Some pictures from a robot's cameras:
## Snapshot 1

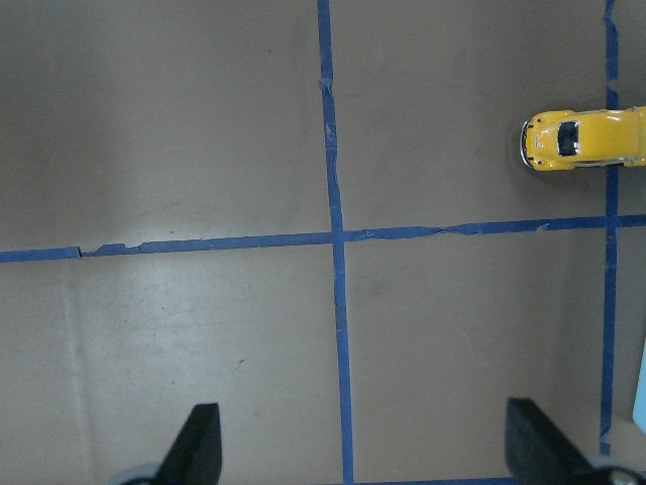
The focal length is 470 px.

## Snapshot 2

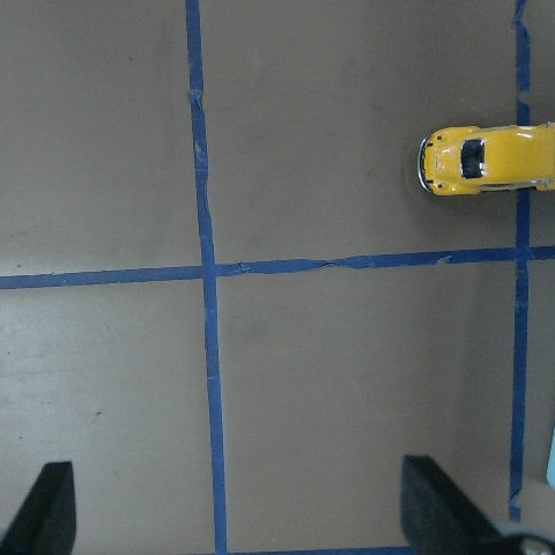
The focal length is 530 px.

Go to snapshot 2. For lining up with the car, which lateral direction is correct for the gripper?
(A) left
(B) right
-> B
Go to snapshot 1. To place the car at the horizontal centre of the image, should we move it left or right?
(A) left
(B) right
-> A
